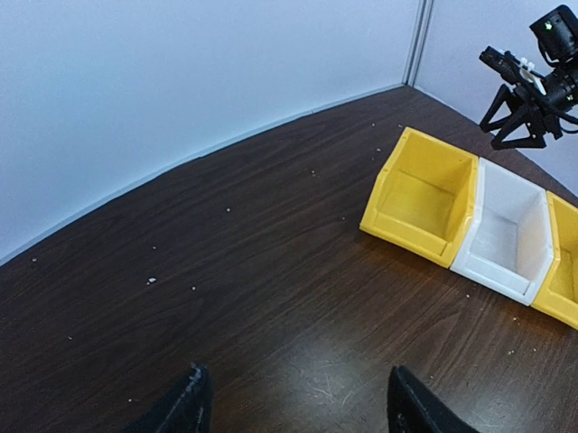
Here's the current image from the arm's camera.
Would cropping away the right half of the photo leave the yellow plastic bin at pixel [422, 200] in it?
no
Splitting the photo down the middle, which half would be safe to throw away if the white plastic bin at pixel [507, 250] is needed, left or right?
left
